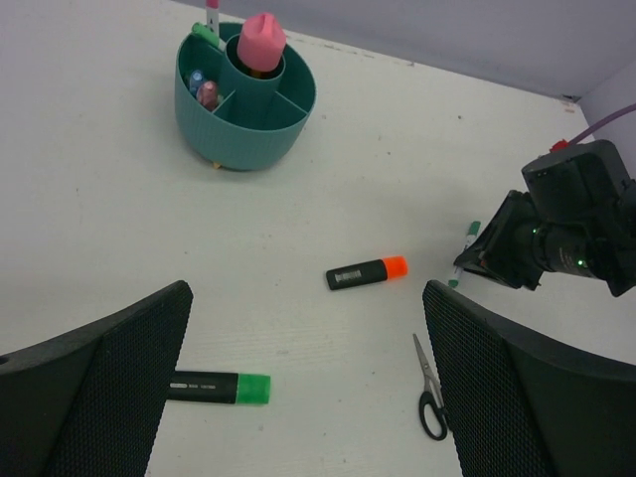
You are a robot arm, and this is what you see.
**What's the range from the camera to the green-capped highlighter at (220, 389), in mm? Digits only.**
354

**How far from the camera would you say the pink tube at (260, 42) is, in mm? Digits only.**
353

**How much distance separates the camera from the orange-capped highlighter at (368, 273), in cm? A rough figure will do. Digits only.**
46

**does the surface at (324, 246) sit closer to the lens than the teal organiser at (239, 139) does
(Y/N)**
N

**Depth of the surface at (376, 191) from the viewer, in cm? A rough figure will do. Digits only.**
53

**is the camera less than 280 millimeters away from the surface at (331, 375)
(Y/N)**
N

